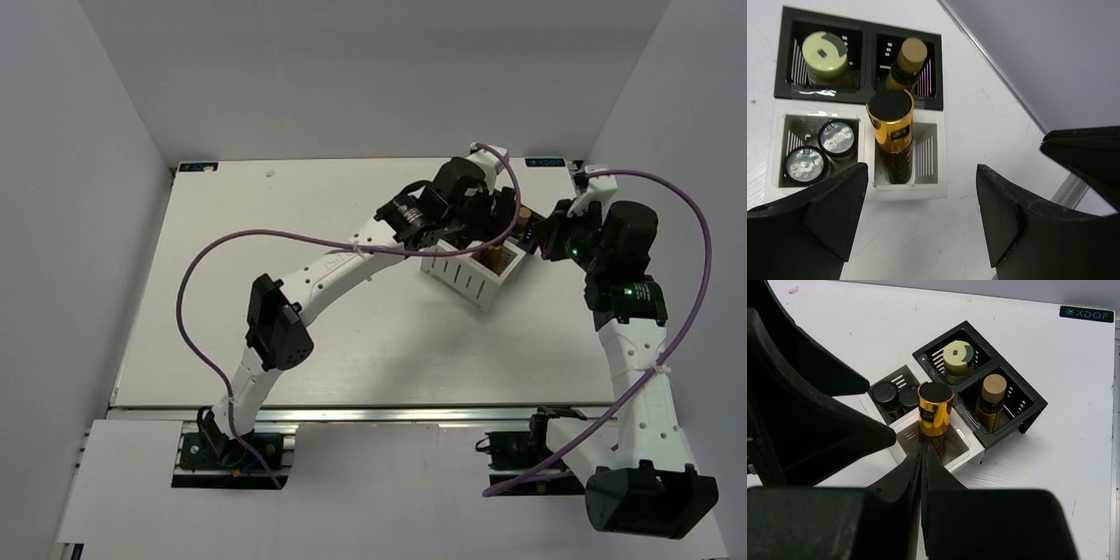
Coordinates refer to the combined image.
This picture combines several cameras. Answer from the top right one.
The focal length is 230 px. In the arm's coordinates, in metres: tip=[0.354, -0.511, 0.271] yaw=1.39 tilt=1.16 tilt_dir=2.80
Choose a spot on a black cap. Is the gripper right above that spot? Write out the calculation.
Black cap: pixel (891, 137)
Going straight down, the gripper lands at: (877, 186)
Offset right in the image ≈ -0.009 m, ignoring height (the point only appears right of the landing spot because of the viewpoint)
Offset up in the image ≈ 0.038 m
Image right, in the arm's axes = (cos(yaw), sin(yaw)) = (cos(1.39), sin(1.39)) = (0.180, 0.984)
Image up, in the arm's axes = (-sin(yaw), cos(yaw)) = (-0.984, 0.180)
Move = offset right × image right + offset up × image up = -0.009 × (0.180, 0.984) + 0.038 × (-0.984, 0.180) = (-0.039, -0.002) m
Goal = tip + move = (0.354, -0.511) + (-0.039, -0.002) = (0.315, -0.513) m
Length of the move = √((-0.039)² + (-0.002)²) = 0.039 m
Lined up (within 0.02 m)? 0.039 ≥ 0.02, so no
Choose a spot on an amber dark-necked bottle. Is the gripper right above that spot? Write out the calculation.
Amber dark-necked bottle: pixel (907, 61)
Going straight down, the gripper lands at: (877, 186)
Offset right in the image ≈ 0.005 m
Offset up in the image ≈ 0.120 m
Image right, in the arm's axes = (cos(yaw), sin(yaw)) = (cos(1.39), sin(1.39)) = (0.180, 0.984)
Image up, in the arm's axes = (-sin(yaw), cos(yaw)) = (-0.984, 0.180)
Move = offset right × image right + offset up × image up = 0.005 × (0.180, 0.984) + 0.120 × (-0.984, 0.180) = (-0.117, 0.027) m
Goal = tip + move = (0.354, -0.511) + (-0.117, 0.027) = (0.237, -0.484) m
Length of the move = √((-0.117)² + 0.027²) = 0.120 m
Lined up (within 0.02 m)? 0.120 ≥ 0.02, so no
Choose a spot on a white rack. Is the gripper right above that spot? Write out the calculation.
White rack: pixel (939, 189)
Going straight down, the gripper lands at: (877, 186)
Offset right in the image ≈ 0.057 m
Offset up in the image ≈ -0.008 m
Image right, in the arm's axes = (cos(yaw), sin(yaw)) = (cos(1.39), sin(1.39)) = (0.180, 0.984)
Image up, in the arm's axes = (-sin(yaw), cos(yaw)) = (-0.984, 0.180)
Move = offset right × image right + offset up × image up = 0.057 × (0.180, 0.984) + (-0.008) × (-0.984, 0.180) = (0.018, 0.055) m
Goal = tip + move = (0.354, -0.511) + (0.018, 0.055) = (0.372, -0.456) m
Length of the move = √(0.018² + 0.055²) = 0.058 m
Lined up (within 0.02 m)? 0.058 ≥ 0.02, so no
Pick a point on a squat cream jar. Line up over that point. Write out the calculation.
Squat cream jar: pixel (825, 49)
Going straight down, the gripper lands at: (877, 186)
Offset right in the image ≈ -0.081 m
Offset up in the image ≈ 0.144 m
Image right, in the arm's axes = (cos(yaw), sin(yaw)) = (cos(1.39), sin(1.39)) = (0.180, 0.984)
Image up, in the arm's axes = (-sin(yaw), cos(yaw)) = (-0.984, 0.180)
Move = offset right × image right + offset up × image up = -0.081 × (0.180, 0.984) + 0.144 × (-0.984, 0.180) = (-0.156, -0.054) m
Goal = tip + move = (0.354, -0.511) + (-0.156, -0.054) = (0.198, -0.565) m
Length of the move = √((-0.156)² + (-0.054)²) = 0.165 m
Lined up already (within 0.02 m)? 0.165 ≥ 0.02, so no
